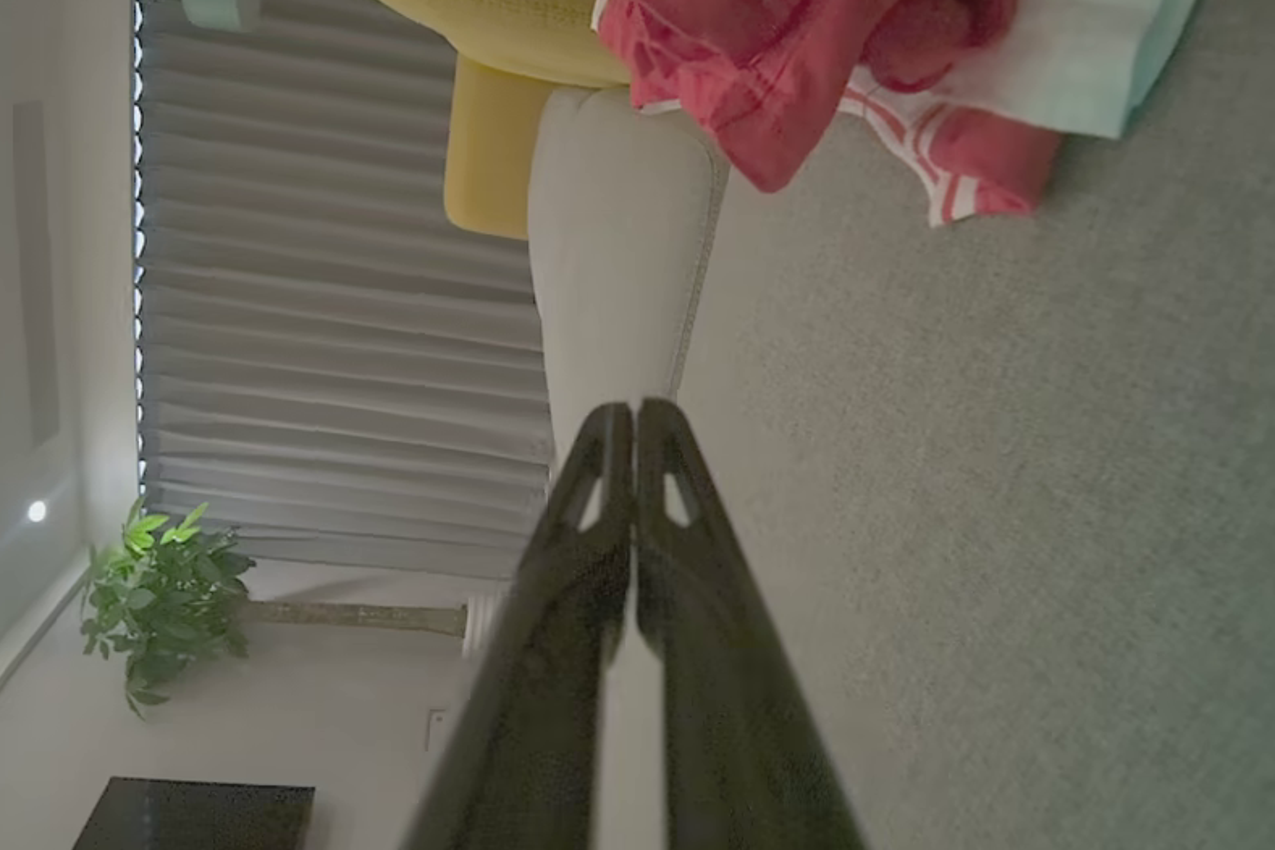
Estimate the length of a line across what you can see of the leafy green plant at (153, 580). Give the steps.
True span ≈ 67.0 cm
Edges: (124, 528), (200, 660)
Span in pixels = sqrt((200 - 124)^2 + (660 - 528)^2) = 152 px
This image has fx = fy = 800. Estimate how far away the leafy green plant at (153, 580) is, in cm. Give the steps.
Distance from the camera = focal length * true span / span in pixels = 800 * 67.0 / 152 = 352.6 cm
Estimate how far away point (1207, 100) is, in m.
0.139
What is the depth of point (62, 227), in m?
3.433
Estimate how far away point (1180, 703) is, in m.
0.134
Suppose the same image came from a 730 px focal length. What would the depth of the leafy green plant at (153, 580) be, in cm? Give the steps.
Distance from the camera = focal length * true span / span in pixels = 730 * 67.0 / 152 = 321.8 cm
